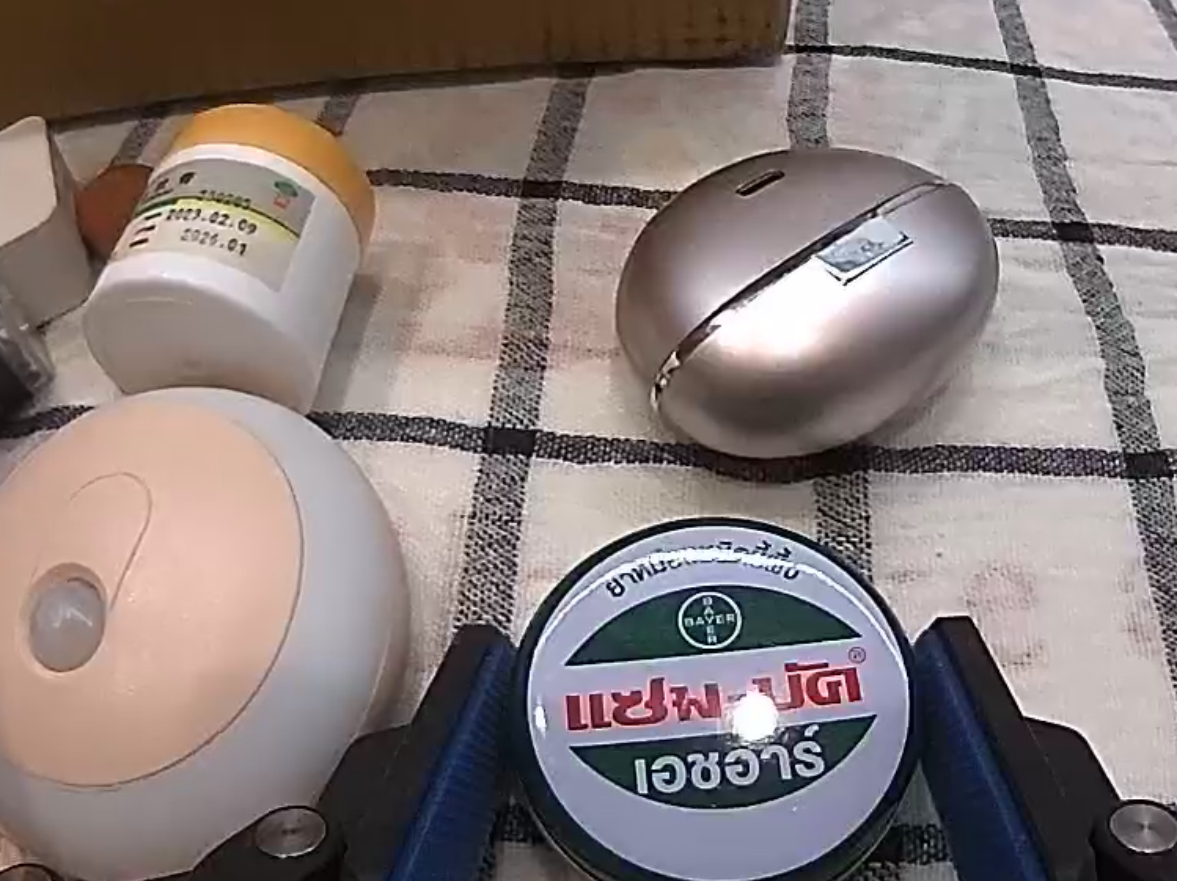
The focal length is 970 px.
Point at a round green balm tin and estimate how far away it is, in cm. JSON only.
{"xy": [717, 737], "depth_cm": 10.0}
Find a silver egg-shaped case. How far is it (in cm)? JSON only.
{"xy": [808, 297], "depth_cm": 12.9}
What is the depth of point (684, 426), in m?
0.135
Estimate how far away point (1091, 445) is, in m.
0.150
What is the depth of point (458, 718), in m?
0.094
